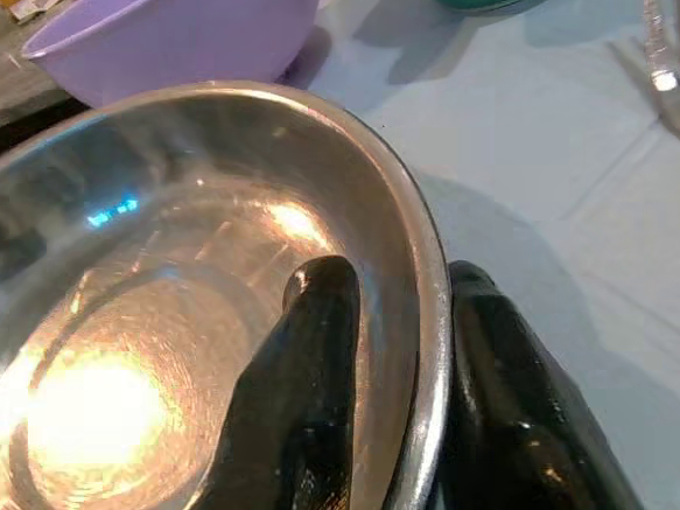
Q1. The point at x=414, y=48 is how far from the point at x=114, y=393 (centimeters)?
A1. 16.6 cm.

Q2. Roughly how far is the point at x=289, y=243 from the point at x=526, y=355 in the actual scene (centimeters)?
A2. 8.6 cm.

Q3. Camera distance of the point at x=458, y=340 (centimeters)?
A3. 7.2 cm.

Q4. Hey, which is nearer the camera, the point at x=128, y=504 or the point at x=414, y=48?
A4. The point at x=128, y=504.

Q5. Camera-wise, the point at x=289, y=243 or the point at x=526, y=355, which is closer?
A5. The point at x=526, y=355.

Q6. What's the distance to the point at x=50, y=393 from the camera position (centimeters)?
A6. 14.6 cm.

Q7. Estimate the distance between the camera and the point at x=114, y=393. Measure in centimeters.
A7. 13.5 cm.

